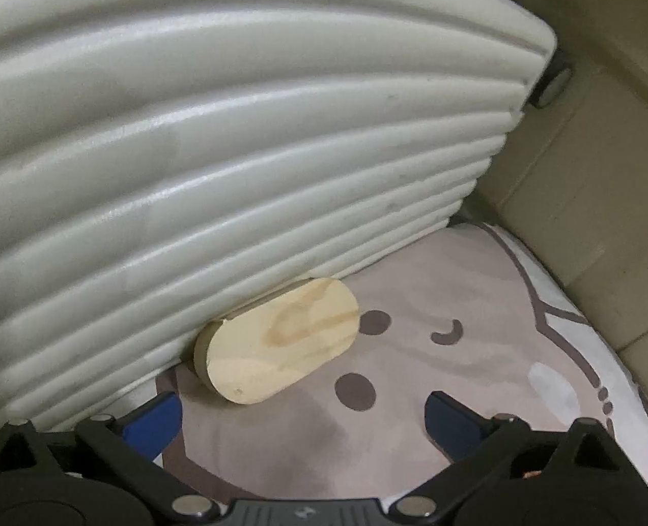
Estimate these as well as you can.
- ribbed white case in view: yes
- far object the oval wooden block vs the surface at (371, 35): the oval wooden block
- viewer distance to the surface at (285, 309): 7.5 in
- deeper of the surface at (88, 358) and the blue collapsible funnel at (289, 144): blue collapsible funnel not found
